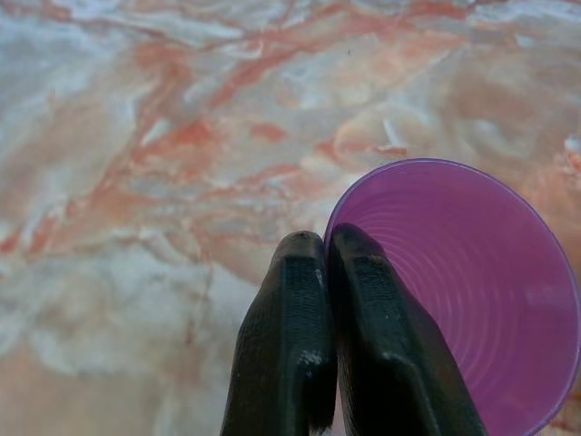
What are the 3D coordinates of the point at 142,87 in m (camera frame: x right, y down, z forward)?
(-0.118, -0.104, 0.288)

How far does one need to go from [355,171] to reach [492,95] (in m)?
0.141

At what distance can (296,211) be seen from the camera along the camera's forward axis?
8.65 inches

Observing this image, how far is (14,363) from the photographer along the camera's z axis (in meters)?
0.170

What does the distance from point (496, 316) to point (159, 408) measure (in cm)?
14.1

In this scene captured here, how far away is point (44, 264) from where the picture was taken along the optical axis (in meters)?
0.198

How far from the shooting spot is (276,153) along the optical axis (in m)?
0.246

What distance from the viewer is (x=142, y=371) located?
6.62 inches

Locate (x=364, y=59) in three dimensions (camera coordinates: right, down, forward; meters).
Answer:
(0.062, -0.137, 0.311)

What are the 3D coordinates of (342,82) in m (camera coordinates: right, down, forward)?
(0.041, -0.110, 0.293)

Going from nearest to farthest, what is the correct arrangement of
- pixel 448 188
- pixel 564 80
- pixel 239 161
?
pixel 448 188 < pixel 239 161 < pixel 564 80

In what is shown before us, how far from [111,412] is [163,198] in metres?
0.117

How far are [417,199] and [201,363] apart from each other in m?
0.122

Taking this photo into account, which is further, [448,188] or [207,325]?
[207,325]

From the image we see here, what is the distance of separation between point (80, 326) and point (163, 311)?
40 millimetres

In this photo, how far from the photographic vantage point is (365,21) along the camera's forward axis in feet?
1.140

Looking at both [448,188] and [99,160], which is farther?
[99,160]

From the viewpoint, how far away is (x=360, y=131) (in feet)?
0.851

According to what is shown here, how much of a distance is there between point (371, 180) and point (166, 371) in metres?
0.129

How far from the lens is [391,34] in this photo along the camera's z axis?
0.334m

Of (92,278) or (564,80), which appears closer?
(92,278)

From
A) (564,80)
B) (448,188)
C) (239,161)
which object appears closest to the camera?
(448,188)

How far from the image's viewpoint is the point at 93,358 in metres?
0.171
